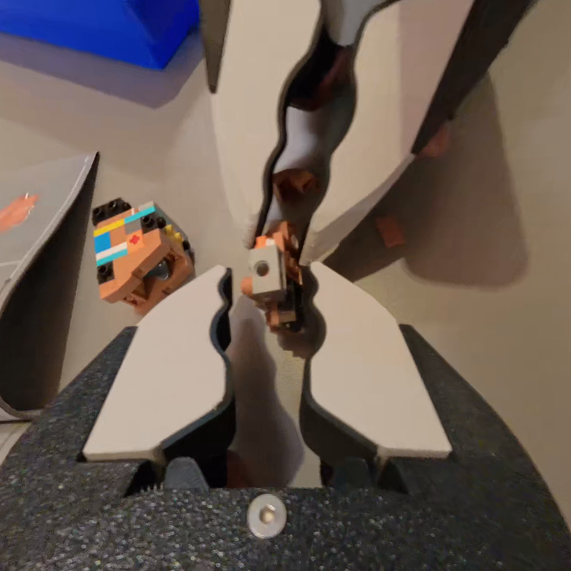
[request] Between the surface at (23, 245) and the surface at (517, 296), which is further from where the shot was taken?
[reply] the surface at (23, 245)
[request] Range to the surface at (153, 13)?
[reply] 18.9 cm
[request] What's the depth to the surface at (102, 48)?
[reply] 23.5 cm
[request] Next: depth of the surface at (234, 248) minus depth of the surface at (123, 480).
[reply] 11.5 cm
[request] The surface at (156, 309) is how far from the camera?
[reply] 9.8 cm
